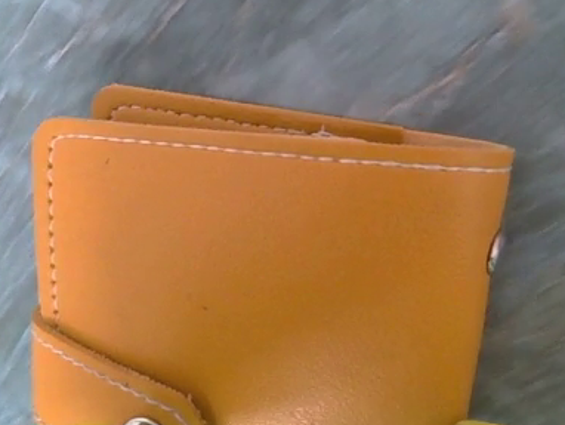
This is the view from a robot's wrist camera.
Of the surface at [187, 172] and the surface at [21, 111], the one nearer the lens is the surface at [187, 172].
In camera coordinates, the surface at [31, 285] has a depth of 13.0 centimeters.
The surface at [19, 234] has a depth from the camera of 12.9 centimeters.
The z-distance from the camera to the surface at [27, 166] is 12.4 centimeters.
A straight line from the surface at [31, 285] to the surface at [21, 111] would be 3.8 centimeters long.
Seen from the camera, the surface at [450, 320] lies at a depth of 8.6 centimeters.
